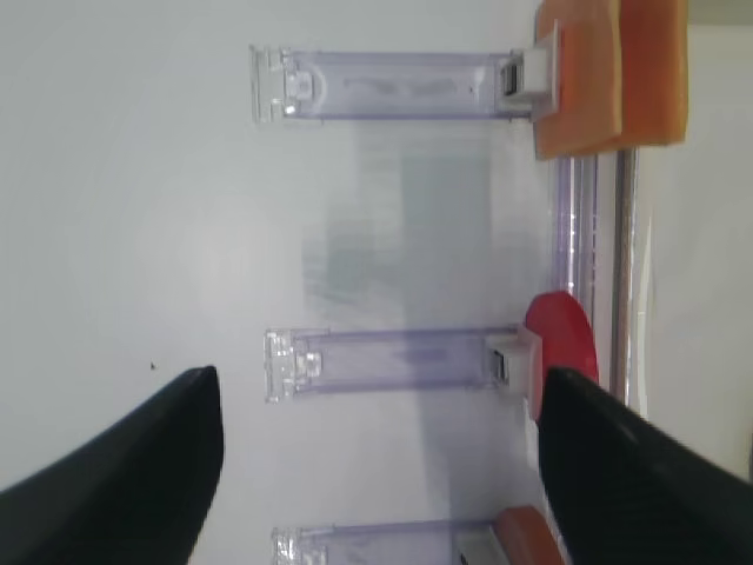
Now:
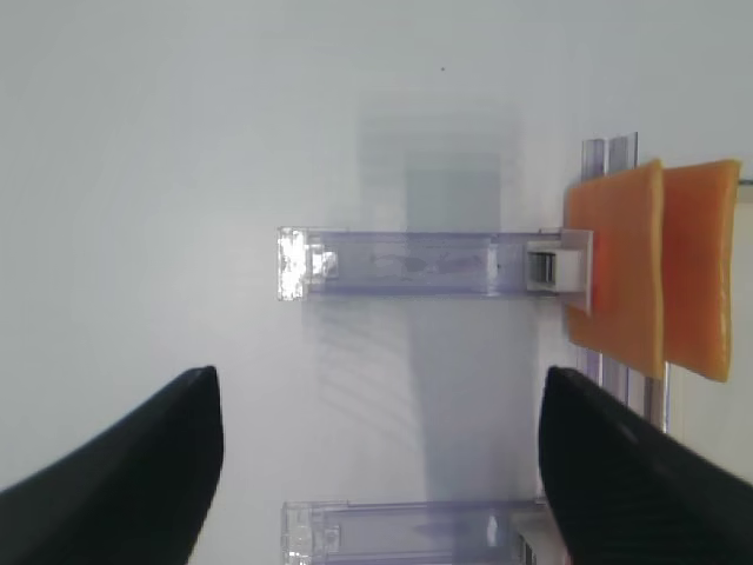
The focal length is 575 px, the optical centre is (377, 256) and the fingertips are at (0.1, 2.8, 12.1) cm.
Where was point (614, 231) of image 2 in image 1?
[578, 23]
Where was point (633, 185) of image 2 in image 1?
out of view
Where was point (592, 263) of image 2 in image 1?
[557, 61]
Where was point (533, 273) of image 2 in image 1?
[504, 90]
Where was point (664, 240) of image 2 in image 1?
[622, 14]
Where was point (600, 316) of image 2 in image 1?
[566, 112]
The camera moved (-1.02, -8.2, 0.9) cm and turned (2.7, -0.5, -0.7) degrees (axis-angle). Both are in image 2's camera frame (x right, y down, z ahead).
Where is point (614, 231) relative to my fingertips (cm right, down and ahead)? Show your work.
In image 1: (578, 23)
Lens distortion: small
Corrected for the turn = (578, 23) rotated by (-2.7, 0.5, 0.7) degrees = (583, 56)
Parallax in y = 56 - 231 = -175 px
Pixels from centre = 56 - 256 = -200 px
Depth = (focal length × move down - pixels from centre × move ahead) / parallax = (575 × (-8.2) - (-200) × 0.9) / (-175) = (-4715 - (-180)) / (-175) = -4535 / (-175) = 25.9 cm
Right of the camera = (x - centre x) × depth / focal length = (614 - 377) × 25.9 / 575 = 10.7 cm
Down from the camera = (y - centre y) × depth / focal length = (231 - 256) × 25.9 / 575 = -1.1 cm
From the fingertips = (right, down, depth) - fingertips = (10.7, -1.1, 25.9) - (0.1, 2.8, 12.1) = (10.6, -3.9, 13.8) cm
Would closing now pinch that exact spot? no
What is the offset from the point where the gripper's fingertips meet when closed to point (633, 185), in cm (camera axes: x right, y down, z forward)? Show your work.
In image 1: out of view, so can't triangulate
Depth ≈ 23.8 cm
Right of the camera = (x - centre x) × depth / focal length = (633 - 377) × 23.8 / 575 = 10.6 cm
Down from the camera = (y - centre y) × depth / focal length = (185 - 256) × 23.8 / 575 = -2.9 cm
From the fingertips = (right, down, depth) - fingertips = (10.6, -2.9, 23.8) - (0.1, 2.8, 12.1) = (10.5, -5.7, 11.7) cm
Would closing now pinch that exact spot? no
